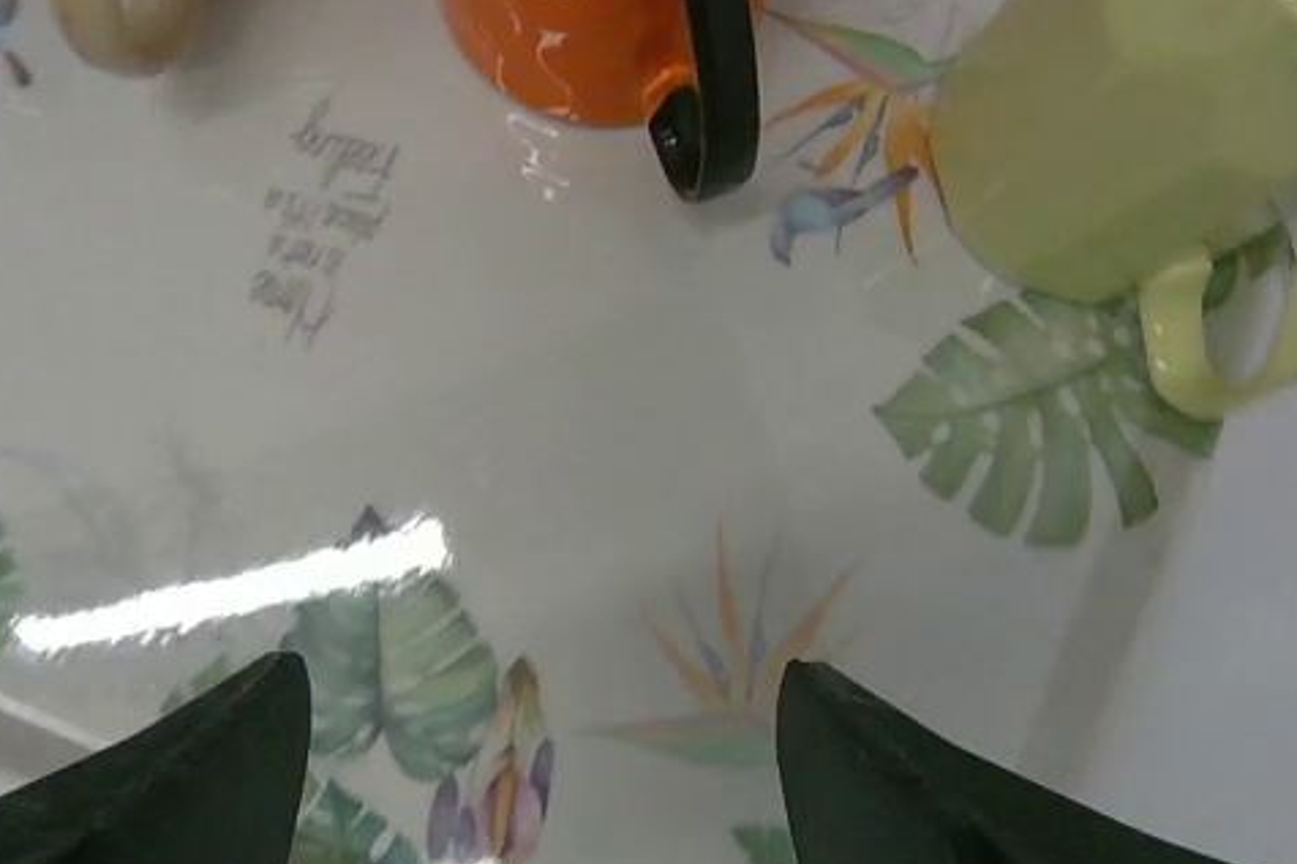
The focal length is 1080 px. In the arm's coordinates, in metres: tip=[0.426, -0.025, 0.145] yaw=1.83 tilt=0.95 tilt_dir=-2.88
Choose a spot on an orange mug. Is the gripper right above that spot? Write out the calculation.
Orange mug: at (603, 9)
Where the gripper would land: (553, 661)
Offset right in the picture ≈ 0.011 m
Offset up in the picture ≈ 0.144 m
Picture right, in the arm's axes = (cos(yaw), sin(yaw)) = (cos(1.83), sin(1.83)) = (-0.256, 0.967)
Picture up, in the arm's axes = (-sin(yaw), cos(yaw)) = (-0.967, -0.256)
Move = offset right × picture right + offset up × picture up = 0.011 × (-0.256, 0.967) + 0.144 × (-0.967, -0.256) = (-0.142, -0.026) m
New position = tip + move = (0.426, -0.025) + (-0.142, -0.026) = (0.284, -0.051) m
Length of the move = √((-0.142)² + (-0.026)²) = 0.144 m
Lined up (within 0.02 m)? 0.144 ≥ 0.02, so no
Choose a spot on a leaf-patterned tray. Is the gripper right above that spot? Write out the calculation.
Leaf-patterned tray: at (113, 388)
Where the gripper would land: (553, 661)
Offset right in the picture ≈ -0.114 m
Offset up in the picture ≈ 0.071 m
Picture right, in the arm's axes = (cos(yaw), sin(yaw)) = (cos(1.83), sin(1.83)) = (-0.256, 0.967)
Picture up, in the arm's axes = (-sin(yaw), cos(yaw)) = (-0.967, -0.256)
Move = offset right × picture right + offset up × picture up = -0.114 × (-0.256, 0.967) + 0.071 × (-0.967, -0.256) = (-0.039, -0.128) m
New position = tip + move = (0.426, -0.025) + (-0.039, -0.128) = (0.387, -0.153) m
Length of the move = √((-0.039)² + (-0.128)²) = 0.134 m
Lined up (within 0.02 m)? 0.134 ≥ 0.02, so no
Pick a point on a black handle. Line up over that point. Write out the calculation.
Black handle: at (707, 129)
Where the gripper would land: (553, 661)
Offset right in the picture ≈ 0.034 m
Offset up in the picture ≈ 0.116 m
Picture right, in the arm's axes = (cos(yaw), sin(yaw)) = (cos(1.83), sin(1.83)) = (-0.256, 0.967)
Picture up, in the arm's axes = (-sin(yaw), cos(yaw)) = (-0.967, -0.256)
Move = offset right × picture right + offset up × picture up = 0.034 × (-0.256, 0.967) + 0.116 × (-0.967, -0.256) = (-0.121, 0.003) m
New position = tip + move = (0.426, -0.025) + (-0.121, 0.003) = (0.305, -0.022) m
Length of the move = √((-0.121)² + 0.003²) = 0.121 m
Lined up before the move (within 0.02 m)? 0.121 ≥ 0.02, so no
